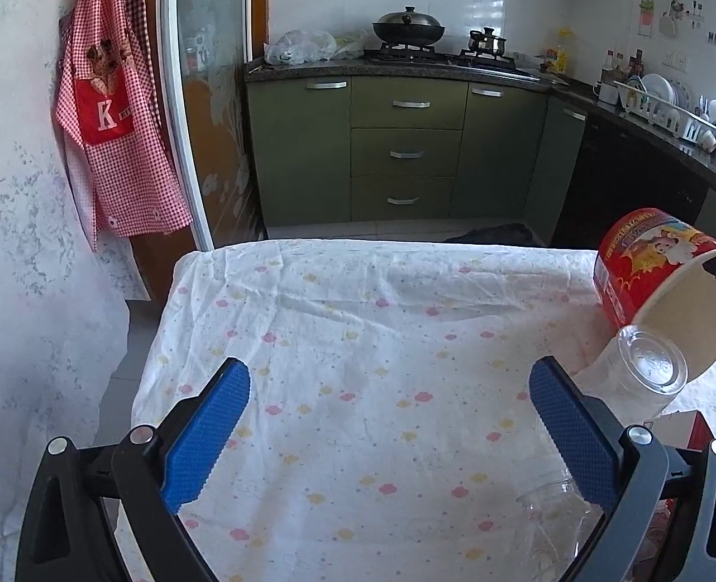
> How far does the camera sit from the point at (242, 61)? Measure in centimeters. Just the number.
106.6
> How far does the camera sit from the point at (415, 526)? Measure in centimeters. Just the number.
15.2
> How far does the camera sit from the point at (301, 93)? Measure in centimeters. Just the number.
112.3
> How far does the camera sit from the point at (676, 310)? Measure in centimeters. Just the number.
14.2
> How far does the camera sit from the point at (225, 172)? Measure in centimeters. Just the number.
101.4
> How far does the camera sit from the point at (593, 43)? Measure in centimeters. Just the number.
112.8
